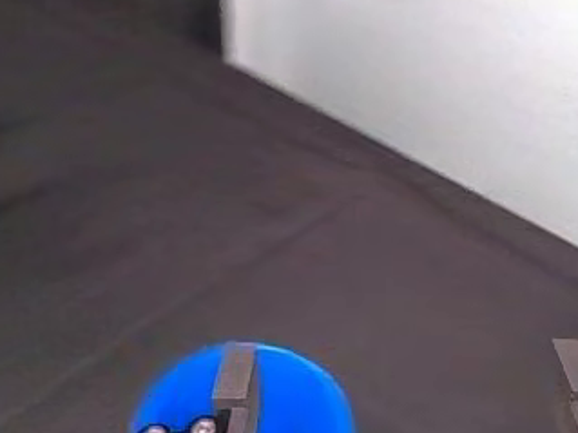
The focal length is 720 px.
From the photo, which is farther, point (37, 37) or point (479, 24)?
point (479, 24)

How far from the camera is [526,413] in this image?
354 millimetres

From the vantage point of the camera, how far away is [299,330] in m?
0.395

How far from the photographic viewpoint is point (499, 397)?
14.24 inches

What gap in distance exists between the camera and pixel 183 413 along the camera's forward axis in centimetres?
24.8

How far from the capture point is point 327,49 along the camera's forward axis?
0.925 meters

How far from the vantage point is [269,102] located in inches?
23.12

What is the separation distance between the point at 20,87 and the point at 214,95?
155 millimetres

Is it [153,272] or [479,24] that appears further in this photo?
[479,24]

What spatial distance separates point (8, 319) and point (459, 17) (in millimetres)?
555

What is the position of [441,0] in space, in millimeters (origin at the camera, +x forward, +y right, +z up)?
(757, 168, 238)

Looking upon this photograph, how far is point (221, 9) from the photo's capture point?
86.8 centimetres

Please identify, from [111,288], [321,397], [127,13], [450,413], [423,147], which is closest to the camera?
[321,397]

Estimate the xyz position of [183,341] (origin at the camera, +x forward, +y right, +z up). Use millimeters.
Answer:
(388, -54, -64)

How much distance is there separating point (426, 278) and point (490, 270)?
4.1 cm

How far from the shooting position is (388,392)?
14.34 inches

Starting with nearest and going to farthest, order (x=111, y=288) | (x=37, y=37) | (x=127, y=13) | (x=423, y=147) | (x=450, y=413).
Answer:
(x=450, y=413) → (x=111, y=288) → (x=37, y=37) → (x=127, y=13) → (x=423, y=147)

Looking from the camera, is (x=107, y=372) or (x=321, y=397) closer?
(x=321, y=397)

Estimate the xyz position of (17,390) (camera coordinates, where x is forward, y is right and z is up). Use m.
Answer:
(0.363, -0.128, -0.082)

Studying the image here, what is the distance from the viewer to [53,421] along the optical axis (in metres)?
0.349

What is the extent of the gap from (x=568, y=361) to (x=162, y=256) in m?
0.306

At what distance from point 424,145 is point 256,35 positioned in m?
0.317

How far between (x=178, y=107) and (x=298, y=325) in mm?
249
